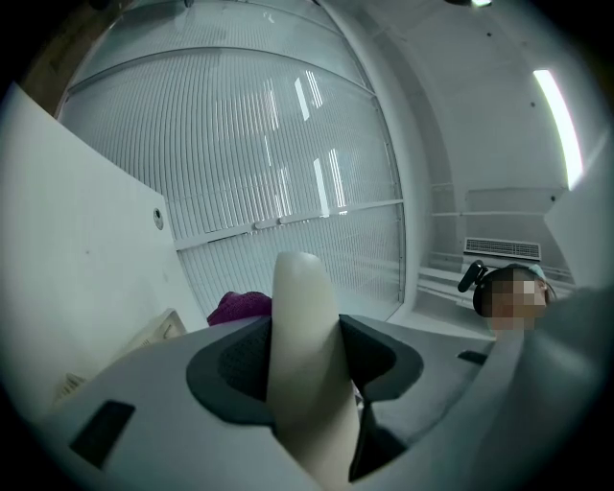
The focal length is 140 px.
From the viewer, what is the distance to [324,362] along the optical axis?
74 millimetres

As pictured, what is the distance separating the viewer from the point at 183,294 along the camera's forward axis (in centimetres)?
38.6

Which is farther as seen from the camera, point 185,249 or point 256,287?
point 256,287

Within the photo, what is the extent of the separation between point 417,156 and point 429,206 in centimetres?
68.5

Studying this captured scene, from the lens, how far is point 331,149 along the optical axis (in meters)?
0.77

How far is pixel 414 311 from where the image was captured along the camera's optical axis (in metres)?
1.55

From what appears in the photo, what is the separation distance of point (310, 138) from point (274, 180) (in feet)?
1.13

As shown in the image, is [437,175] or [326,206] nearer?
[326,206]

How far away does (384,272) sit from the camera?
1.16m

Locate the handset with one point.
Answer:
[300,289]

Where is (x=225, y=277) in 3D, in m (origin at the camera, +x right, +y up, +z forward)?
(-0.340, -0.139, 0.546)

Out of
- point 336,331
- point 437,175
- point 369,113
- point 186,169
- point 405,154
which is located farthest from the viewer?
point 437,175

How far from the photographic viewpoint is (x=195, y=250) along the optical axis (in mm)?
479

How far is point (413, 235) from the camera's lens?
136.8 centimetres

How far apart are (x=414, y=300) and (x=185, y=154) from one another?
2427 millimetres

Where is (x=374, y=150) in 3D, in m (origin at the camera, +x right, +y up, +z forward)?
(0.539, 0.770, 1.007)

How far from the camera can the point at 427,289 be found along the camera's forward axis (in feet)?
4.72

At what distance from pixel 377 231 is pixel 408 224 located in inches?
20.47
